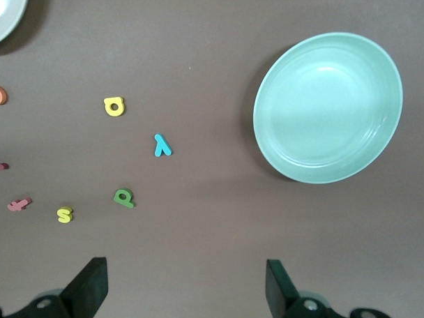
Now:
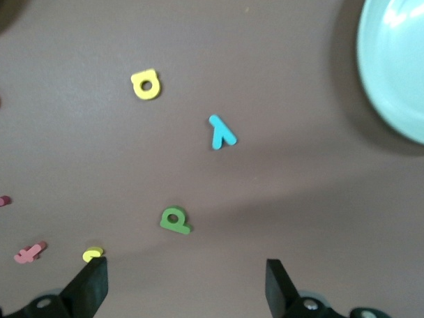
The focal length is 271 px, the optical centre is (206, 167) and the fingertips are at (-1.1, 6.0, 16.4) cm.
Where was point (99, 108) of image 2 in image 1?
[79, 114]
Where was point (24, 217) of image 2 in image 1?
[17, 180]
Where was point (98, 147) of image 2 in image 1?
[76, 141]
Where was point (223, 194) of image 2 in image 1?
[159, 185]
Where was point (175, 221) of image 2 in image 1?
[123, 198]
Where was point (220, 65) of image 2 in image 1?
[166, 101]
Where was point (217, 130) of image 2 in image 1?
[159, 144]
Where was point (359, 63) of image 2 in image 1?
[253, 118]
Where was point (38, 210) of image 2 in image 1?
[28, 176]
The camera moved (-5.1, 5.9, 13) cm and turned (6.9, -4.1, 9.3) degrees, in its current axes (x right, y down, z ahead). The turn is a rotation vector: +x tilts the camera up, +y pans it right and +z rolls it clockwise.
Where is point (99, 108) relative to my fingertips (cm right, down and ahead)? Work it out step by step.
Match in image 1: (79, 114)
Lens distortion: small
Without the rotation = (79, 114) rotated by (-6.9, 4.1, -9.3) degrees = (99, 167)
Parallax in y = 167 − 108 = 59 px
Pixels from centre = 167 − 167 = 0 px
Depth = (focal length × move down − pixels from centre × move ahead) ÷ parallax = (271 × 5.9 − 0 × 13) ÷ 59 = (1598.9 − 0) ÷ 59 = 1598.9 ÷ 59 = 27.1 cm
Right of the camera = (x − centre x) × depth ÷ focal length = (99 − 206) × 27.1 ÷ 271 = -10.7 cm
Down from the camera = (y − centre y) × depth ÷ focal length = (108 − 167) × 27.1 ÷ 271 = -5.9 cm
Offset = (right, down, depth) − fingertips = (-10.7, -5.9, 27.1) − (-1.1, 6.0, 16.4) = (-9.6, -11.9, 10.7) cm
Would closing now pinch that exact spot? no
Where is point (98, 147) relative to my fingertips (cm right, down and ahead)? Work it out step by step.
Match in image 1: (76, 141)
Lens distortion: small
Without the rotation = (76, 141) rotated by (-6.9, 4.1, -9.3) degrees = (99, 193)
Parallax in y = 193 − 147 = 46 px
Pixels from centre = 193 − 167 = 26 px
Depth = (focal length × move down − pixels from centre × move ahead) ÷ parallax = (271 × 5.9 − 26 × 13) ÷ 46 = (1598.9 − 338) ÷ 46 = 1260.9 ÷ 46 = 27.4 cm
Right of the camera = (x − centre x) × depth ÷ focal length = (98 − 206) × 27.4 ÷ 271 = -10.9 cm
Down from the camera = (y − centre y) × depth ÷ focal length = (147 − 167) × 27.4 ÷ 271 = -2.0 cm
Offset = (right, down, depth) − fingertips = (-10.9, -2.0, 27.4) − (-1.1, 6.0, 16.4) = (-9.8, -8.0, 11.0) cm
Would closing now pinch that exact spot? no
